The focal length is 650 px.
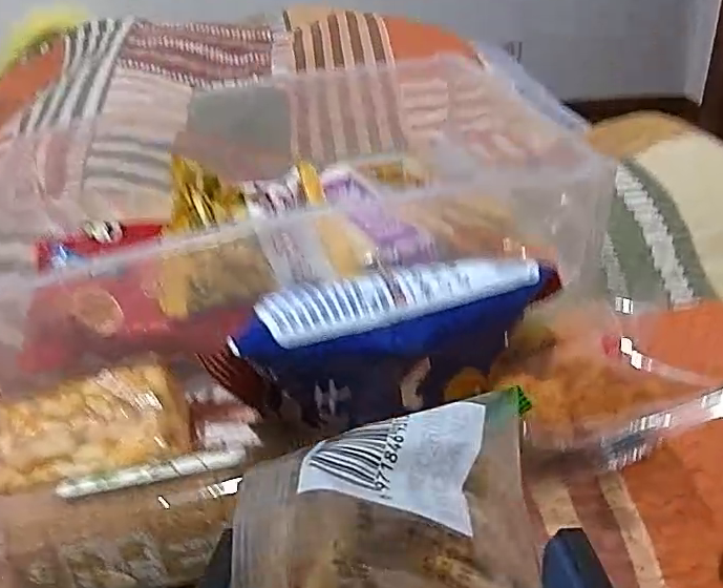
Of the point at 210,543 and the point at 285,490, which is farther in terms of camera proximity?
the point at 210,543

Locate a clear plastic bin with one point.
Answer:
[456, 174]

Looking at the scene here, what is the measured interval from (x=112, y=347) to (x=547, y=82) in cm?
202.2

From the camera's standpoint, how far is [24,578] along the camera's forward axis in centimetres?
15.6

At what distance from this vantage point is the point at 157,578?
164 millimetres

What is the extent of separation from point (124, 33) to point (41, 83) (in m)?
0.115

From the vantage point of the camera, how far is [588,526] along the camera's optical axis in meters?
0.183

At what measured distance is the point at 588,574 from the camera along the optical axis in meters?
0.091

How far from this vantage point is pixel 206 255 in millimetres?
210

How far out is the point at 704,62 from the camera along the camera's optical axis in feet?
6.773

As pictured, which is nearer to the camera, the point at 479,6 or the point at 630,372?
the point at 630,372

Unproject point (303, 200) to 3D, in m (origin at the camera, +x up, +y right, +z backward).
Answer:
(0.041, -0.025, -0.279)

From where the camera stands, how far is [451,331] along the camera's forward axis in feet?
0.614

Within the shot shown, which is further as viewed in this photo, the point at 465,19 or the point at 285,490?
the point at 465,19

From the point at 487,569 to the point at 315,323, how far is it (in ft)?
0.286

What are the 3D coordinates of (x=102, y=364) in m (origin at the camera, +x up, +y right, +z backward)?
(-0.024, -0.096, -0.224)

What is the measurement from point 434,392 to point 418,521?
0.097m

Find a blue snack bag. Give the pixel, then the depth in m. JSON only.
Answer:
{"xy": [395, 339], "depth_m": 0.178}

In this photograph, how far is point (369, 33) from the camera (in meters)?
0.759
